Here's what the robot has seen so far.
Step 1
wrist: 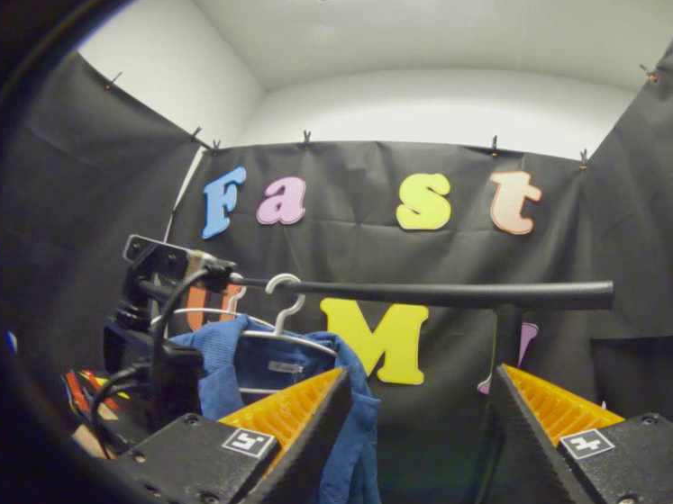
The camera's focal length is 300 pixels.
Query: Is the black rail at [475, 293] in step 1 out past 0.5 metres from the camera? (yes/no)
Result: No.
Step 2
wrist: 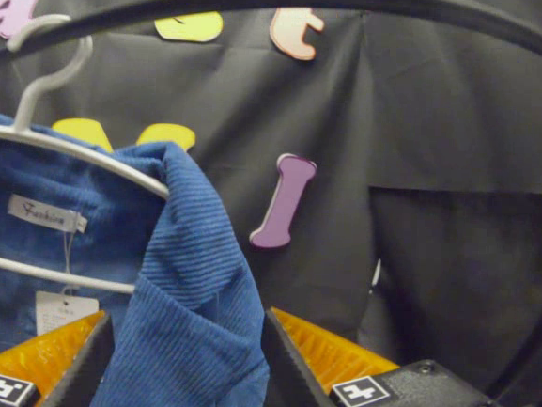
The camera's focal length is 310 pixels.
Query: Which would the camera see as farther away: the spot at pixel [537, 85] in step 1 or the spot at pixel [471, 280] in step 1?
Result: spot at pixel [537, 85] in step 1
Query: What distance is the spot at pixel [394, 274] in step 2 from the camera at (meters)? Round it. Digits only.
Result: 0.8
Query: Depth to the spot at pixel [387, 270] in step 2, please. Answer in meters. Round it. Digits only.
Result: 0.8
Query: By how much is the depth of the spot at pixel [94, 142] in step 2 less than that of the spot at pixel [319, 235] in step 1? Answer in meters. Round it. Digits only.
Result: 0.5
